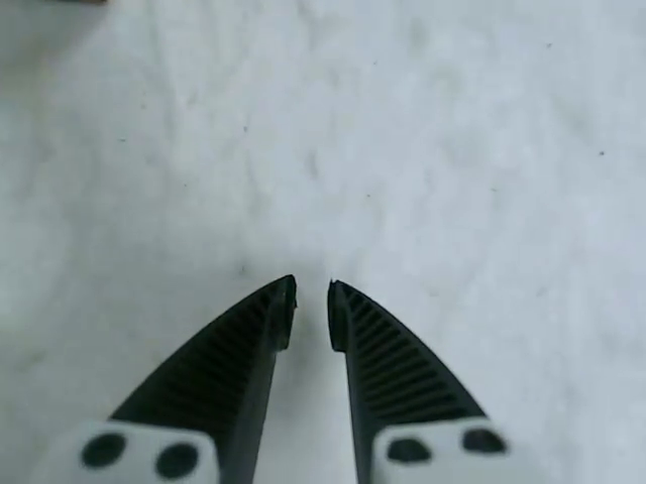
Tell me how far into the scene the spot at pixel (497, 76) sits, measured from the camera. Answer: 6.1 inches
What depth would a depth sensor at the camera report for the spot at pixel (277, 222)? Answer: 6.0 inches
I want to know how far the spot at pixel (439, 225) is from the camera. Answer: 6.1 inches
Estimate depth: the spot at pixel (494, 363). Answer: 6.0 inches
